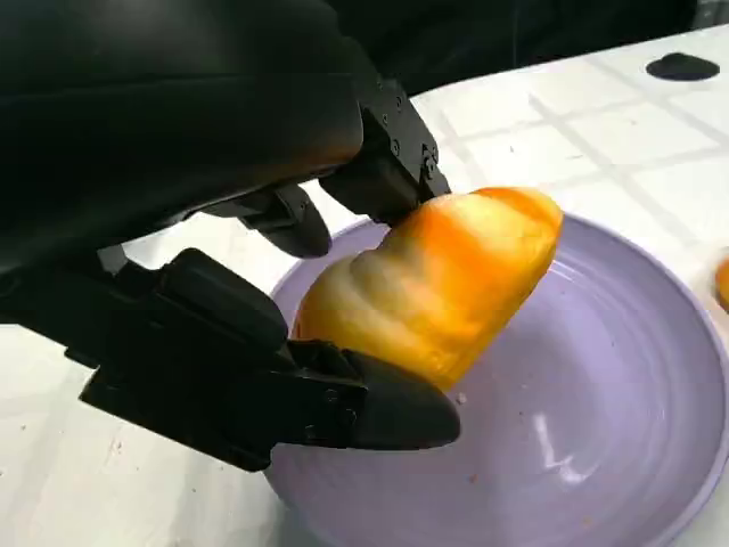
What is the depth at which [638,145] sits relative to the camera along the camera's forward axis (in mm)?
334

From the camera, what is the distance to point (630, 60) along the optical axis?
0.444 metres

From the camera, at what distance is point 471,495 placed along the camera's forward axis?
0.551ft

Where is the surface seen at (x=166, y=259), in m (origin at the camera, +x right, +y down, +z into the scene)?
(-0.145, -0.011, 0.318)

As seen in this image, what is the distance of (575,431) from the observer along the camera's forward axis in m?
0.181

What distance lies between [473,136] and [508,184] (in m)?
0.080

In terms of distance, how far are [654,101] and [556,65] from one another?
122 millimetres

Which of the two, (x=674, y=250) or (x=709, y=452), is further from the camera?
(x=674, y=250)

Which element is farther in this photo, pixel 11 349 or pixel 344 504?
pixel 11 349

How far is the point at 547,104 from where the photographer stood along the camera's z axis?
40.4 centimetres

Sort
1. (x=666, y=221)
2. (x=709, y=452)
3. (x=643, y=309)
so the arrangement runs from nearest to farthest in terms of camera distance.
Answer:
(x=709, y=452) → (x=643, y=309) → (x=666, y=221)

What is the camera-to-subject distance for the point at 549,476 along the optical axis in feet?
0.556

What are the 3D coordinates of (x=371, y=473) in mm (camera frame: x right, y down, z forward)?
(0, 77, 174)

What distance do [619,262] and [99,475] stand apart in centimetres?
26.6

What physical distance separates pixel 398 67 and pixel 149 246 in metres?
0.410

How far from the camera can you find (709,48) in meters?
0.439

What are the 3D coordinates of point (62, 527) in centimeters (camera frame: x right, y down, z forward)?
(-13.1, 10.8, 18.9)

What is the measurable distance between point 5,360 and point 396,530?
0.848 feet

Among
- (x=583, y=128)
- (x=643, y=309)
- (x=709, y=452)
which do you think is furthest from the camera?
(x=583, y=128)

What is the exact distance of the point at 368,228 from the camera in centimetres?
25.3

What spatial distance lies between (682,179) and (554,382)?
196mm

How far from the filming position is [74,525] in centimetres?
18.8

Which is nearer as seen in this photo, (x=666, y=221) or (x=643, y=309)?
(x=643, y=309)
